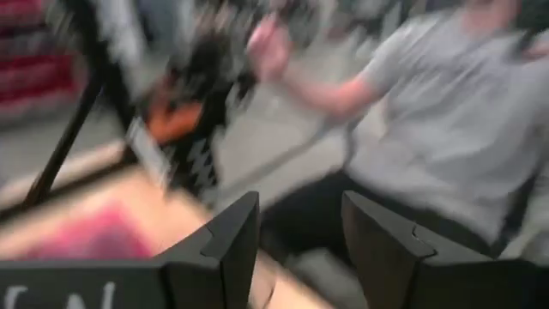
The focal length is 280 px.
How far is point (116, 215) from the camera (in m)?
0.609
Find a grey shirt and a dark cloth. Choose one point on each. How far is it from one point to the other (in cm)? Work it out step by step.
Grey shirt: pixel (452, 159), depth: about 53.9 cm
Dark cloth: pixel (302, 224), depth: about 60.1 cm
Difference in the image plane: about 32.1 cm
Depth difference = 60.1 - 53.9 = 6.2 cm
Straight-line distance = sqrt(difference in the image plane^2 + depth difference^2) = sqrt(32.1^2 + 6.2^2) = 32.7 cm
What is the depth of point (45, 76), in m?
2.828
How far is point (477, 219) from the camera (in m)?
0.533
